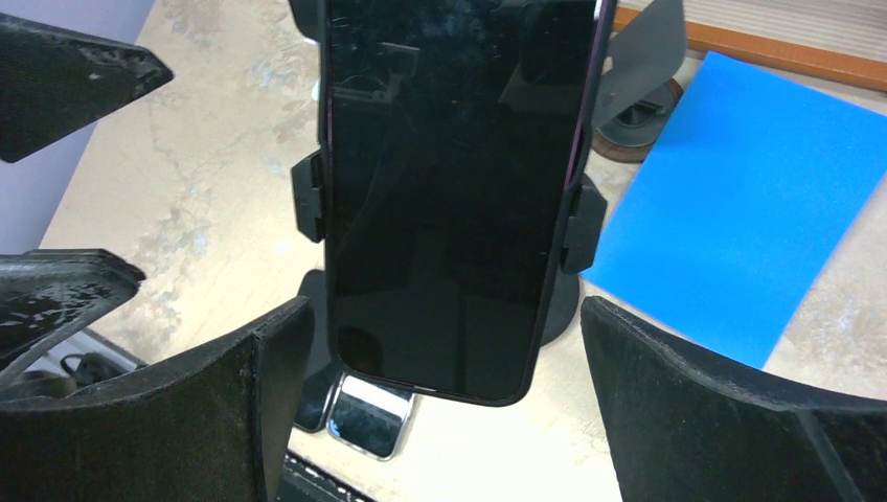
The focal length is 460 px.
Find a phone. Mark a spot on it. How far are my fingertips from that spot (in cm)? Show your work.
Where the fingertips would meet: at (447, 305), depth ≈ 15.0 cm
Phone: at (460, 78), depth ≈ 11.8 cm
Ahead = object depth - fingertip depth = 11.8 - 15.0 = -3.2 cm
Right of the fingertips ≈ 0.4 cm
Down from the fingertips ≈ -6.2 cm
Straight-line distance = √(ahead² + right² + down²) = √((-3.2)² + 0.4² + (-6.2)²) = 7.0 cm
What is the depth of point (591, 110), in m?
0.118
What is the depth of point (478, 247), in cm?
13.7
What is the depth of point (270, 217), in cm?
49.5
